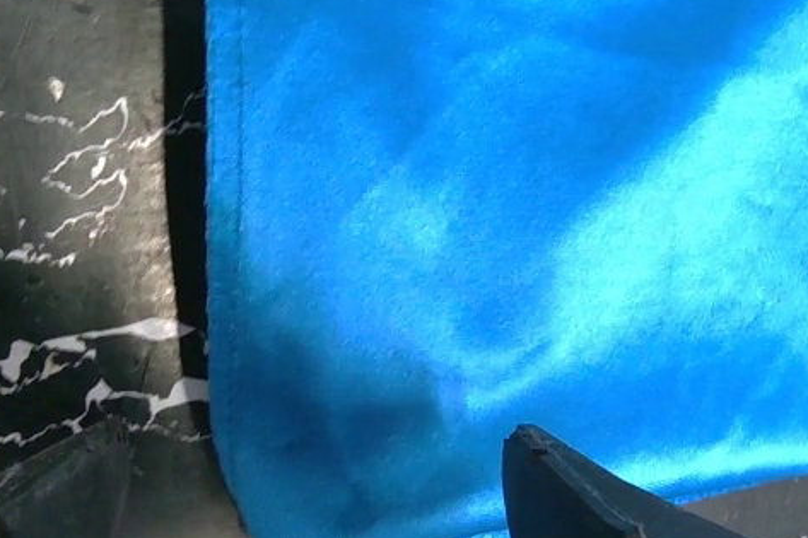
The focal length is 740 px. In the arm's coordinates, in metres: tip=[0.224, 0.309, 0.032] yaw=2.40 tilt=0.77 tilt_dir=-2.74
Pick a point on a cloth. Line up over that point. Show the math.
Cloth: at (610, 163)
Where the gripper would land: (292, 424)
Offset right in the picture ~ 0.082 m
Offset up in the picture ~ 0.056 m
Picture right, in the arm's axes = (cos(yaw), sin(yaw)) = (cos(2.40), sin(2.40)) = (-0.737, 0.675)
Picture up, in the arm's axes = (-sin(yaw), cos(yaw)) = (-0.675, -0.737)
Move = offset right * picture right + offset up * picture up = 0.082 * (-0.737, 0.675) + 0.056 * (-0.675, -0.737) = (-0.098, 0.014) m
Goal = tip + move = (0.224, 0.309) + (-0.098, 0.014) = (0.126, 0.323) m
Length of the move = sqrt((-0.098)**2 + 0.014**2) = 0.099 m
Lined up before moving (within 0.02 m)? 0.099 >= 0.02, so no
